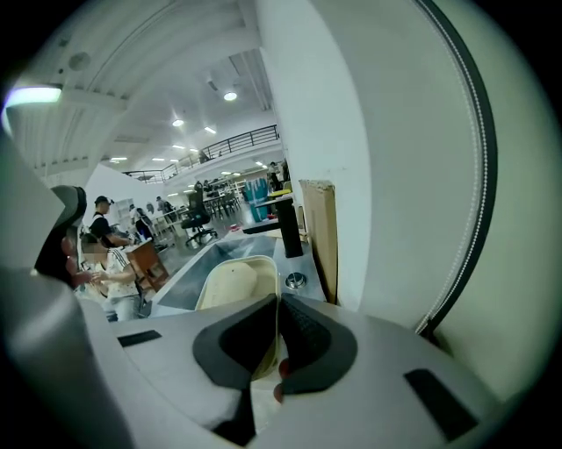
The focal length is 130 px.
[request] What's nearer the camera in this picture, point x=377, y=221 or point x=258, y=281? Reply in plain English.
[reply] Point x=377, y=221 is closest.
[request] How far back from the lens is the dish seen at x=231, y=283? Roughly is fine. Reply in plain English.
[reply] It's about 0.13 meters away.
[request] depth of point x=403, y=203
Roughly is fine. Reply in plain English.
[reply] Maybe 0.09 meters.
[request] Is point x=245, y=253 nearer to the camera than point x=233, y=277, or the other way round? Reply in plain English.
[reply] Point x=233, y=277, I think.
[request] What is the distance between point x=377, y=221 and the dish seen at x=231, y=283, measured point to point? Roughly is fine. Reply in plain English.
[reply] The distance is about 0.16 meters.
[request] Is point x=339, y=219 more than 0.1 meters from where the picture was taken? Reply YES or NO.
[reply] YES
[request] I'm wondering how far point x=403, y=203 is from point x=245, y=253. Roughly is fine. Reply in plain English.
[reply] Approximately 0.65 meters.
[request] Say whether point x=331, y=245 is located less than 0.15 meters from the camera that shot this. Reply YES or NO.
[reply] NO
